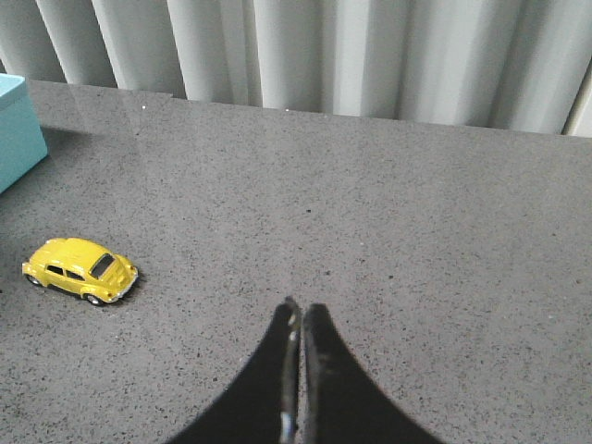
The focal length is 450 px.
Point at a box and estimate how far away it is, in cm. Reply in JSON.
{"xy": [18, 129], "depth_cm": 53.4}
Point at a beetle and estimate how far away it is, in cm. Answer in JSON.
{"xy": [81, 269], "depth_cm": 40.3}
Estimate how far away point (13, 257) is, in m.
0.46
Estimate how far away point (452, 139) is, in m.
0.60
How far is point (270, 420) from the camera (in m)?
0.07
